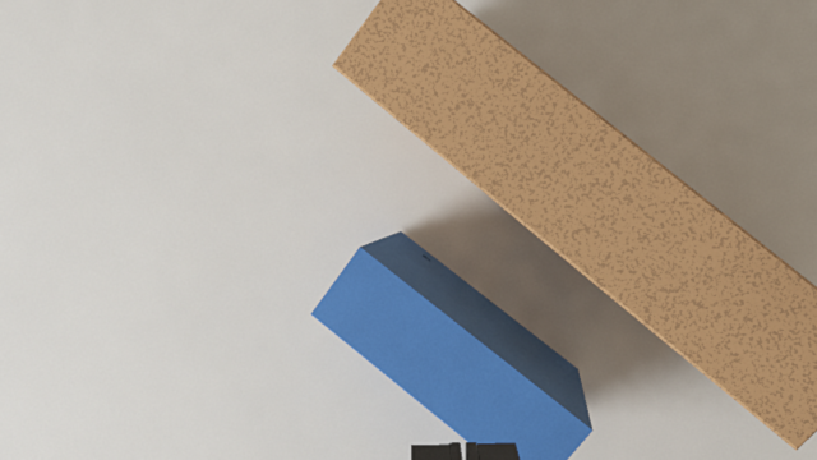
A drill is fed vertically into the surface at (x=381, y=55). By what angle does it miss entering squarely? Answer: 0°.
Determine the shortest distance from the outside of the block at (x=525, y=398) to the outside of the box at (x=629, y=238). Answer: 3 cm.
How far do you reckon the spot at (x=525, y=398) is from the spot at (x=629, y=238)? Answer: 6 cm.
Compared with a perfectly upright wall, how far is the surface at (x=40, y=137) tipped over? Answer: 90°.
